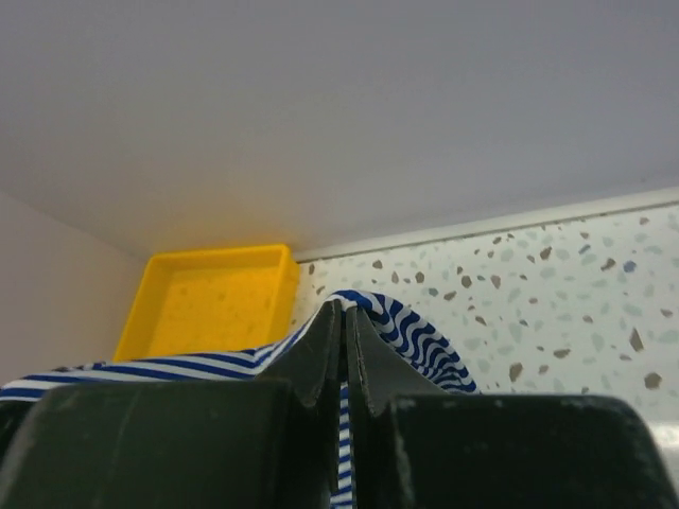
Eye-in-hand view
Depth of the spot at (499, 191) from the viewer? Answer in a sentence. Relative to the camera, the spot at (499, 191) sits at a depth of 561mm.
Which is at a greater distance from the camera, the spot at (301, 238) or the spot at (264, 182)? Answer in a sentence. For the spot at (301, 238) versus the spot at (264, 182), the deeper object is the spot at (301, 238).
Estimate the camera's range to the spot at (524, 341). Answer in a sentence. The spot at (524, 341) lies at roughly 526mm from the camera.
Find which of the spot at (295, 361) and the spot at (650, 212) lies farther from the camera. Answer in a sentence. Of the pair the spot at (295, 361) and the spot at (650, 212), the one farther out is the spot at (650, 212).
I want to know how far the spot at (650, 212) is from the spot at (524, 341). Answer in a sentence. The spot at (524, 341) lies at a distance from the spot at (650, 212) of about 226mm.
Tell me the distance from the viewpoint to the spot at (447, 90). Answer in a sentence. The range from the camera to the spot at (447, 90) is 417mm.
